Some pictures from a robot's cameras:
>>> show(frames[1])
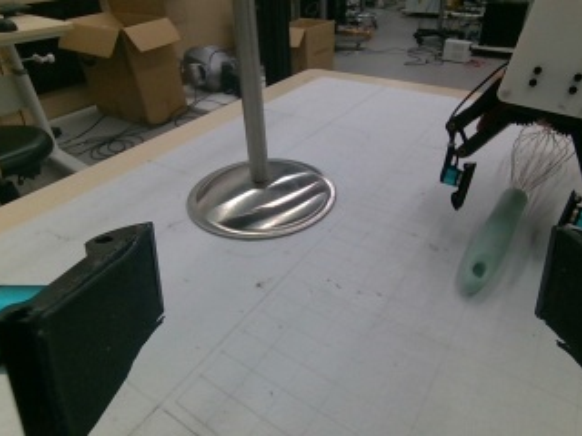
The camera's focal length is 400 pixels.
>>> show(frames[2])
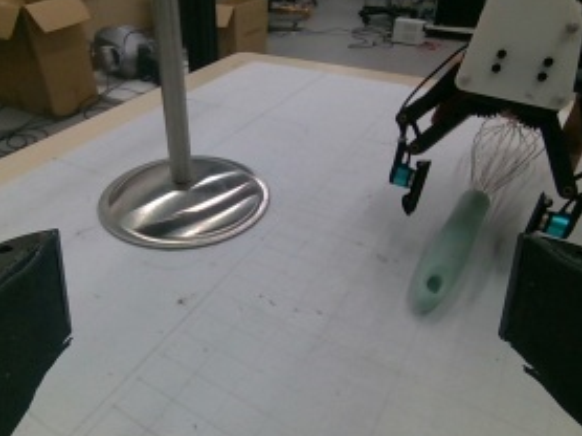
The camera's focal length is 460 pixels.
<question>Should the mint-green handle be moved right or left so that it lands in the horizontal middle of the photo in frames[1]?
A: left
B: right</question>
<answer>A</answer>
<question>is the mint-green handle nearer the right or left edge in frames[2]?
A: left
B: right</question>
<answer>B</answer>
